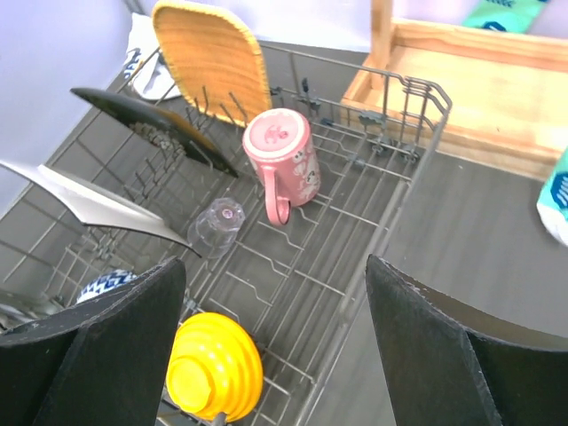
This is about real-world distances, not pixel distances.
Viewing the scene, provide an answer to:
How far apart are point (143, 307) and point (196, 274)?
448mm

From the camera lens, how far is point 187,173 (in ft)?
2.04

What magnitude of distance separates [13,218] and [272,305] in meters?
0.56

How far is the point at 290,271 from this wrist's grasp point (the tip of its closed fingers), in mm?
357

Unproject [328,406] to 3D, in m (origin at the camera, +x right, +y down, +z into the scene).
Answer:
(0.055, 0.233, 0.421)

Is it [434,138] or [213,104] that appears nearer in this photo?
[434,138]

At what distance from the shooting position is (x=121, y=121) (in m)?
0.53

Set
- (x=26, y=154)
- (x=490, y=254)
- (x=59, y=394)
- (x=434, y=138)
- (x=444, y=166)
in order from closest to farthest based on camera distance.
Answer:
1. (x=59, y=394)
2. (x=434, y=138)
3. (x=490, y=254)
4. (x=444, y=166)
5. (x=26, y=154)

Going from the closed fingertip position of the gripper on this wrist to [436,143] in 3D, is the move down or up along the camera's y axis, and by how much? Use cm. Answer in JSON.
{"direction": "up", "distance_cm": 10.4}

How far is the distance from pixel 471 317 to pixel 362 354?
39.0 centimetres

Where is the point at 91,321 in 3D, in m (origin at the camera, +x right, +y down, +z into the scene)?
(-0.044, 0.024, 0.079)

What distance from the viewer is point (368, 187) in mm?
544

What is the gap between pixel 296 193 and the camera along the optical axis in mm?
479

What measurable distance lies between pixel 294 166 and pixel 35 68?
67.6 cm

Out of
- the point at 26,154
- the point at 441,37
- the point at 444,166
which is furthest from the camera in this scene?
the point at 26,154

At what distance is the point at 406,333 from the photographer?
10.2 centimetres

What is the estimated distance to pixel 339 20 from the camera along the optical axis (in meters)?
0.71

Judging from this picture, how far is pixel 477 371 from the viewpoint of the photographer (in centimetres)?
6.6

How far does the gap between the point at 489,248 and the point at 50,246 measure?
718 mm

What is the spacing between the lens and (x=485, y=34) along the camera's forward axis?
1.939 feet

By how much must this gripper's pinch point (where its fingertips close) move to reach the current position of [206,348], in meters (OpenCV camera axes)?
(-0.078, 0.119, 0.215)

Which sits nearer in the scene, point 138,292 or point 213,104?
point 138,292

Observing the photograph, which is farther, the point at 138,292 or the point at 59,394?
the point at 138,292

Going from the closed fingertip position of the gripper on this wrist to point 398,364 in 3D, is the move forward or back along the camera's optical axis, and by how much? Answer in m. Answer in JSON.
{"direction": "back", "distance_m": 0.041}

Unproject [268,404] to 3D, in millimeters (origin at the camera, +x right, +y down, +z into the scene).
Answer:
(-19, 233, 428)

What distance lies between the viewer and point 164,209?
0.60 meters

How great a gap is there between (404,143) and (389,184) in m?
0.07
